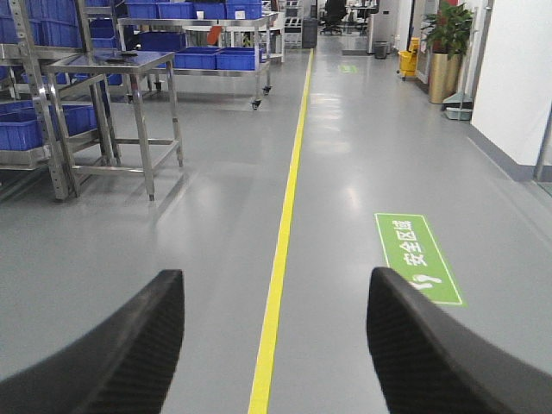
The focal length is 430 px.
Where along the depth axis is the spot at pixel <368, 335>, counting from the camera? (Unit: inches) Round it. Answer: roughly 5in
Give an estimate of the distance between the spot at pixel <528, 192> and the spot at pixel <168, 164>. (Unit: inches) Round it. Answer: roughly 94in
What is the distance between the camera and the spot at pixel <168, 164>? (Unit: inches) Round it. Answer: roughly 122in
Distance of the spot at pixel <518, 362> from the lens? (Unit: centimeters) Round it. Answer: roughly 7cm
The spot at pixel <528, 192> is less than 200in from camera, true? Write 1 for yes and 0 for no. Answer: 1
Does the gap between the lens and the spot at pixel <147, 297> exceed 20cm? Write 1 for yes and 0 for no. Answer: 0
